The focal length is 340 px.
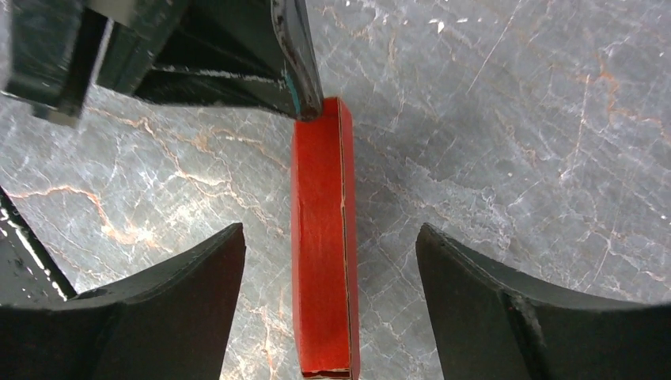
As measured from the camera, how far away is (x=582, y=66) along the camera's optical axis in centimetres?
25.5

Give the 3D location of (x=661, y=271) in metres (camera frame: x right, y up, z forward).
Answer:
(0.236, -0.058, 0.244)

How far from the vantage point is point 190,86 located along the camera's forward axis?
0.124 m

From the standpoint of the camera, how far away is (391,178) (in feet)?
0.816

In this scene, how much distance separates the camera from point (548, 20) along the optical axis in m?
0.257

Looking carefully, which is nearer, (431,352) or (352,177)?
(352,177)

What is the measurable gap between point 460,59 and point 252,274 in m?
0.220

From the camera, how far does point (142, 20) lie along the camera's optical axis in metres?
0.075

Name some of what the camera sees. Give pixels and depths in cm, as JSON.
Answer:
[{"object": "red paper box", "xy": [323, 237], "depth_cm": 16.3}]

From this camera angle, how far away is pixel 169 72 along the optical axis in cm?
11.5

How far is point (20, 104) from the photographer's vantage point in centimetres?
25.2

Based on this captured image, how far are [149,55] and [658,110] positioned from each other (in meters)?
0.333

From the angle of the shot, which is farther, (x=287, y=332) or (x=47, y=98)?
(x=287, y=332)

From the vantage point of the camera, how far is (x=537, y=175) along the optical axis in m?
0.249

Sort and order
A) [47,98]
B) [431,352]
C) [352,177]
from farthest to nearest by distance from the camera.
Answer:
[431,352], [352,177], [47,98]

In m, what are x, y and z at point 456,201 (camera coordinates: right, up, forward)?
(0.089, -0.007, 0.247)

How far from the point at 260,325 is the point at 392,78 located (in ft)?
0.665

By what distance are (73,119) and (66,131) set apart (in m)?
0.203
